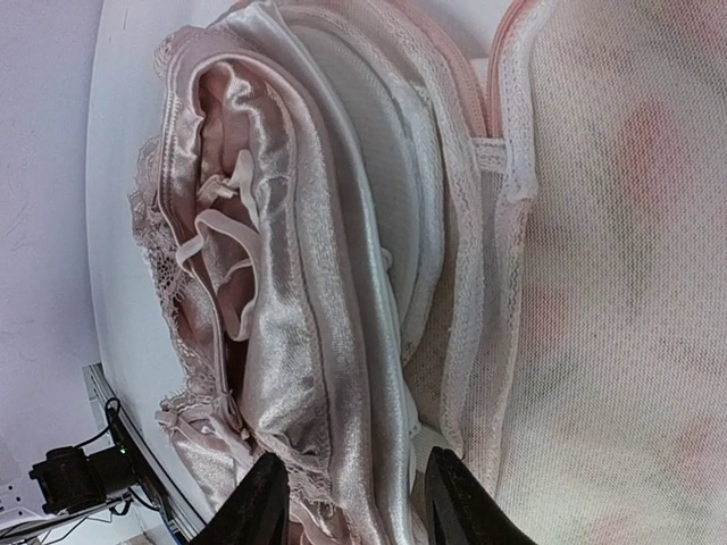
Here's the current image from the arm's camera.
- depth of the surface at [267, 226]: 87 millimeters.
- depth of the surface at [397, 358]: 86 millimeters.
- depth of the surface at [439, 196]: 96 millimeters.
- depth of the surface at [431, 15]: 105 millimeters.
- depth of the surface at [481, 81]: 92 millimeters.
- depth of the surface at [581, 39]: 78 millimeters.
